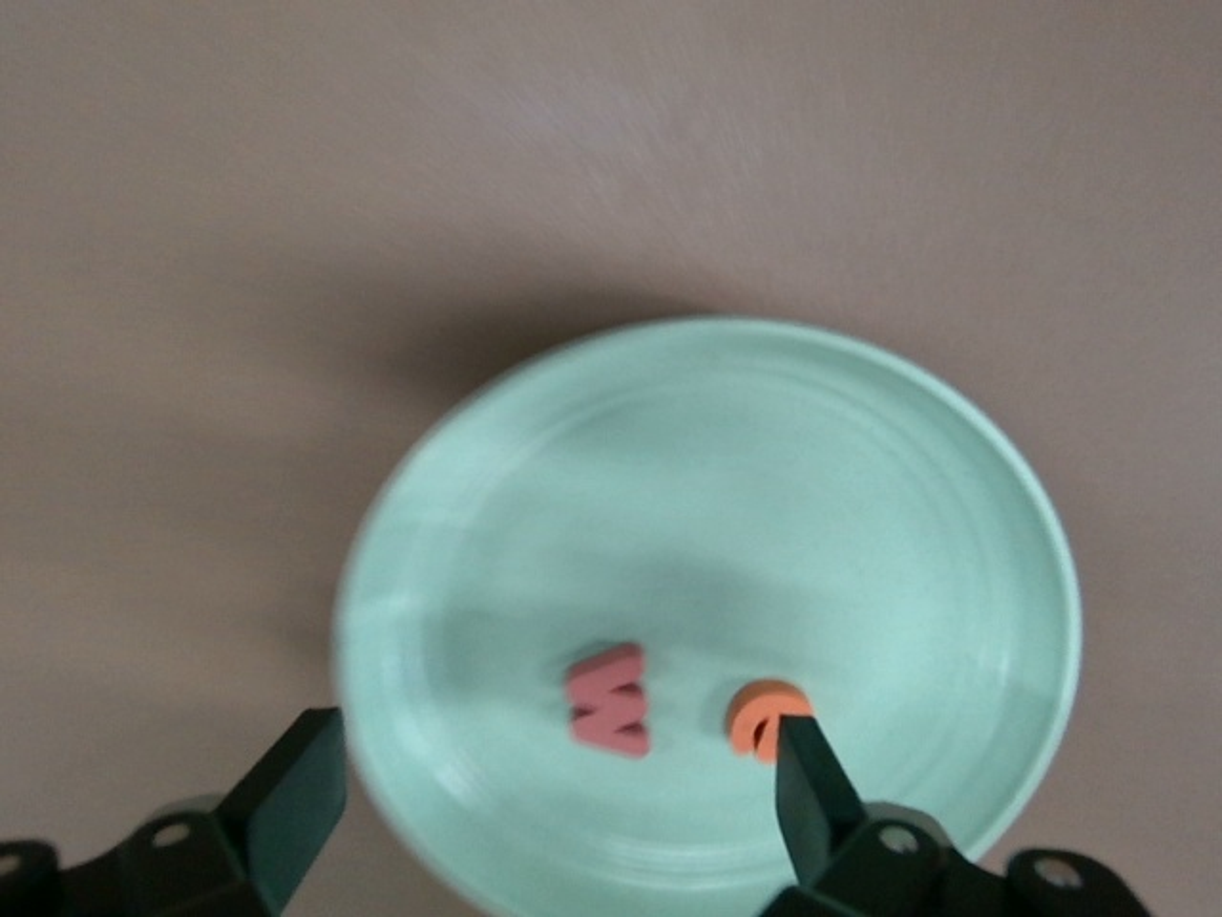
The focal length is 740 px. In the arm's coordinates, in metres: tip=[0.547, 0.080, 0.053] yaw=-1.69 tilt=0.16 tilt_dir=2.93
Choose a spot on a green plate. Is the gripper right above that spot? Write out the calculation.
Green plate: pixel (745, 497)
Where the gripper would land: (579, 617)
Offset right in the image ≈ 0.047 m
Offset up in the image ≈ 0.036 m
Image right, in the arm's axes = (cos(yaw), sin(yaw)) = (cos(-1.69), sin(-1.69)) = (-0.119, -0.993)
Image up, in the arm's axes = (-sin(yaw), cos(yaw)) = (0.993, -0.119)
Move = offset right × image right + offset up × image up = 0.047 × (-0.119, -0.993) + 0.036 × (0.993, -0.119) = (0.030, -0.051) m
Target = tip + move = (0.547, 0.080) + (0.030, -0.051) = (0.577, 0.029) m
Distance to move = √(0.030² + (-0.051)²) = 0.059 m
Lined up (within 0.02 m)? 0.059 ≥ 0.02, so no
